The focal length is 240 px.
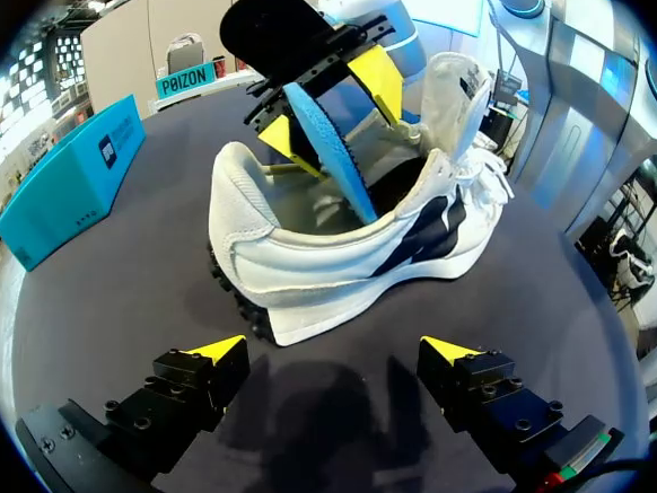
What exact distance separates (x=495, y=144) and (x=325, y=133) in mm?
2475

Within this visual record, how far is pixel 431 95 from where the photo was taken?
0.419 ft

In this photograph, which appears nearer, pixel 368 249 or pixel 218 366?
pixel 218 366

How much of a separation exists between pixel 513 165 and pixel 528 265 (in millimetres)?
613

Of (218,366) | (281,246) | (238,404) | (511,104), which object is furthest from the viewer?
(511,104)

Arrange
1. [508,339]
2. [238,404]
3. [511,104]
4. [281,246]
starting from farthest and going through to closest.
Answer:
[511,104] → [508,339] → [238,404] → [281,246]

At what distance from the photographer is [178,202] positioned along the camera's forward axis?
0.261m

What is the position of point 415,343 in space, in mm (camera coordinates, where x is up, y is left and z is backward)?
(-72, -64, -158)

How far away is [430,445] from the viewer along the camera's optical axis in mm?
107

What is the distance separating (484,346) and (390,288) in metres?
0.097

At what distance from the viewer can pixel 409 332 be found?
16.4 centimetres

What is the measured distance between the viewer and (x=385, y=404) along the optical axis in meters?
0.130

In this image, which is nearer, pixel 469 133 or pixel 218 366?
pixel 218 366

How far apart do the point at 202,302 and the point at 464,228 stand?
22.3 cm

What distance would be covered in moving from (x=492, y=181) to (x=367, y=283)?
0.142 meters

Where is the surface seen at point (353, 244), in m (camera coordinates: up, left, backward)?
(0.001, -0.012, -0.112)

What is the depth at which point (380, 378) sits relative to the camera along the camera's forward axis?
0.142 meters

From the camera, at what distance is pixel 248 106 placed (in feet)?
1.666

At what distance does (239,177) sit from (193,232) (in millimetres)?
178

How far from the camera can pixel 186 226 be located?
233 millimetres

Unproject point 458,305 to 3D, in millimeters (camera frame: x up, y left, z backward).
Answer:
(-49, -110, -176)

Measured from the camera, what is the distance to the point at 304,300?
0.134 meters

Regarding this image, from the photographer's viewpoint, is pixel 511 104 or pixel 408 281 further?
pixel 511 104
